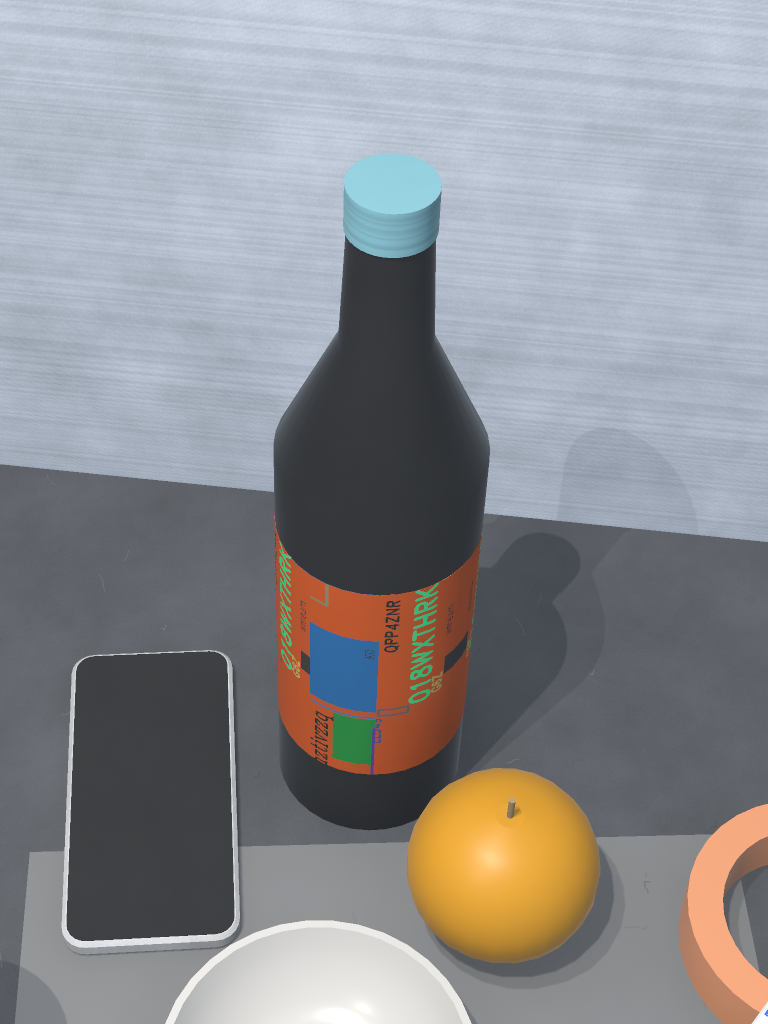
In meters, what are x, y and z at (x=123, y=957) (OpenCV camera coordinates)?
(-0.101, 0.172, 0.737)

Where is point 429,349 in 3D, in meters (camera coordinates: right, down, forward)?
(0.015, -0.053, 0.623)

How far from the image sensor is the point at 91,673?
32.22 inches

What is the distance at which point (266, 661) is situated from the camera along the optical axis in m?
0.836

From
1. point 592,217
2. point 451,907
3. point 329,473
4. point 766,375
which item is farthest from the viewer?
point 766,375

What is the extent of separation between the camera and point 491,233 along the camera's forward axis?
0.864m

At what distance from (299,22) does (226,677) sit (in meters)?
0.278

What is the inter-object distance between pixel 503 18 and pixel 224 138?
139 mm

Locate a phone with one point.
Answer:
[151, 804]

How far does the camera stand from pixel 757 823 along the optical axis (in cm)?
75.8

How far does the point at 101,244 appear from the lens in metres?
0.894

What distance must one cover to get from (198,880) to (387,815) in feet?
0.265

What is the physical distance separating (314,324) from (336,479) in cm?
29.0

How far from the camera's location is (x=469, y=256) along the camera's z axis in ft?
2.872

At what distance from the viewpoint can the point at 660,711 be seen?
82.5cm

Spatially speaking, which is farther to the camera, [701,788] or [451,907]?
[701,788]

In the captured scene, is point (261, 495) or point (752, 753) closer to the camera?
point (752, 753)

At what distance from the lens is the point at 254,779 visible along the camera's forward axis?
2.607 ft
